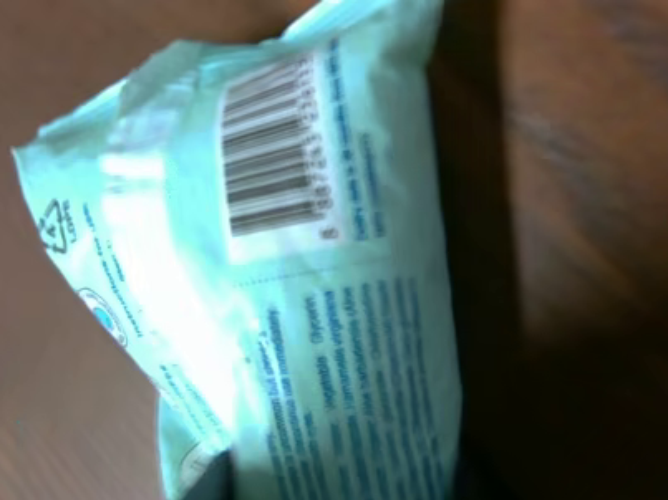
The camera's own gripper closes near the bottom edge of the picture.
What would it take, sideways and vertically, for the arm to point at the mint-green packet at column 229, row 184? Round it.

Left 1 centimetre / up 6 centimetres.

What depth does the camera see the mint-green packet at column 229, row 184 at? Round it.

7 centimetres.

